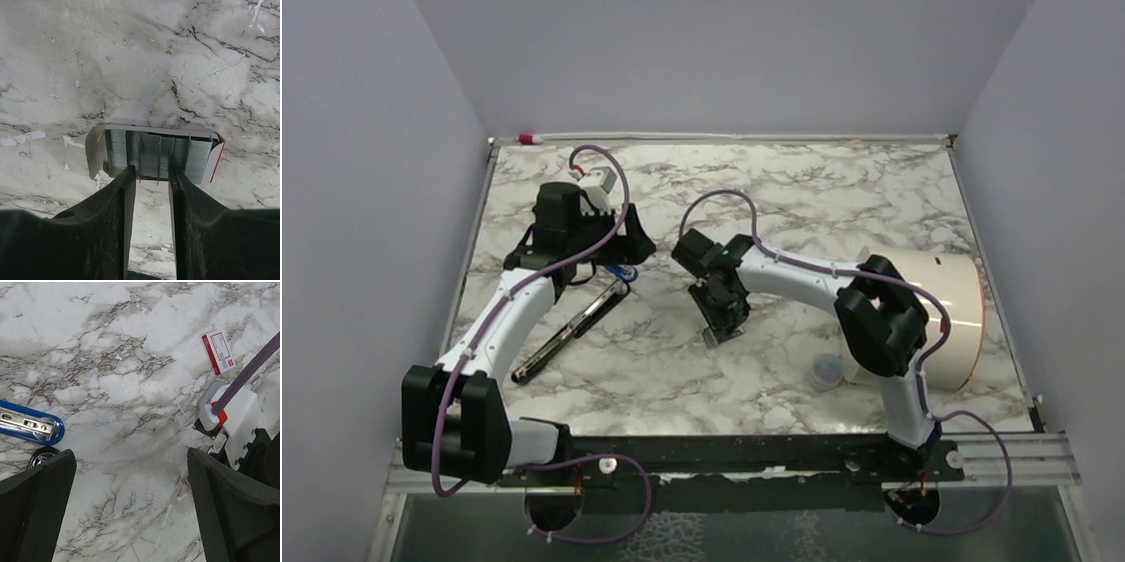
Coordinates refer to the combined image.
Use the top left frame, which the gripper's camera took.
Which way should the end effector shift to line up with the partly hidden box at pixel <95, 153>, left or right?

Left for the partly hidden box at pixel <95, 153>.

